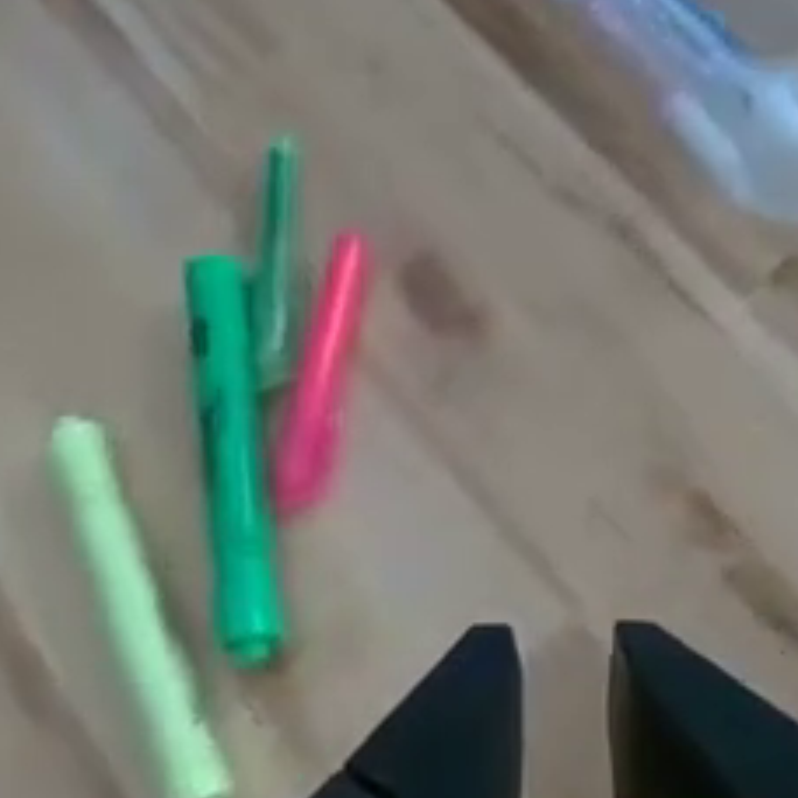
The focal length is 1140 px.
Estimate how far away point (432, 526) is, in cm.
31.8
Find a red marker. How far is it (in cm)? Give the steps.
Location: (309, 435)
Edges: (291, 511), (360, 236)
Apparent size = √((360 − 291)² + (511 − 236)²) = 284 px
True size ≈ 8.6 cm
Distance = focal length × true size / apparent size = 1140 × 8.6 / 284 = 34.5 cm
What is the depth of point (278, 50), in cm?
37.5
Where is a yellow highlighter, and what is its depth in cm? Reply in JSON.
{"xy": [152, 663], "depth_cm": 30.4}
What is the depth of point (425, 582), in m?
0.314
